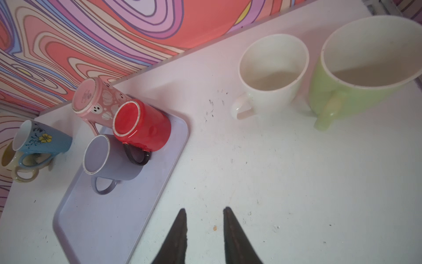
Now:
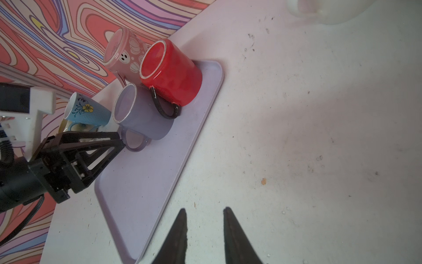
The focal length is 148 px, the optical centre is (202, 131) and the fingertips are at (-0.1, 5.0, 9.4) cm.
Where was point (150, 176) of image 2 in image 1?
[119, 217]
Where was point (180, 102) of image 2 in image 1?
[150, 150]
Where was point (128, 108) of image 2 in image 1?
[101, 162]
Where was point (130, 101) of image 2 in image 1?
[103, 156]
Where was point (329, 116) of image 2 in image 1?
[257, 183]
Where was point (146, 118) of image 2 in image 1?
[117, 165]
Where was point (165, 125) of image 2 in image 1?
[134, 169]
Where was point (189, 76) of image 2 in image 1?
[160, 129]
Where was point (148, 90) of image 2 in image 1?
[121, 143]
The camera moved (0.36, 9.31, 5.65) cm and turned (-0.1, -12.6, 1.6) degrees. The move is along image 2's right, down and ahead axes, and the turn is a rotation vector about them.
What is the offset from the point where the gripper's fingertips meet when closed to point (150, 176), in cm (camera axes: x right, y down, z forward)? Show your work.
In image 1: (119, 217)
Lens distortion: small, but non-square pixels can throw off triangulation
Depth ≈ 30.1 cm
Right of the camera ≈ -10.5 cm
Down from the camera ≈ 8.6 cm
From the fingertips = (right, down, depth) - fingertips = (-10.5, 8.6, 30.1) - (-0.1, 5.0, 9.4) = (-10.4, 3.6, 20.7) cm
Between the fingers? no
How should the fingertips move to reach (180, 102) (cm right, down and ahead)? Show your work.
In image 1: (150, 150)
Lens distortion: small, but non-square pixels can throw off triangulation
Depth ≈ 28.9 cm
Right of the camera ≈ -4.4 cm
Down from the camera ≈ -5.2 cm
From the fingertips = (right, down, depth) - fingertips = (-4.4, -5.2, 28.9) - (-0.1, 5.0, 9.4) = (-4.3, -10.2, 19.5) cm
Between the fingers? no
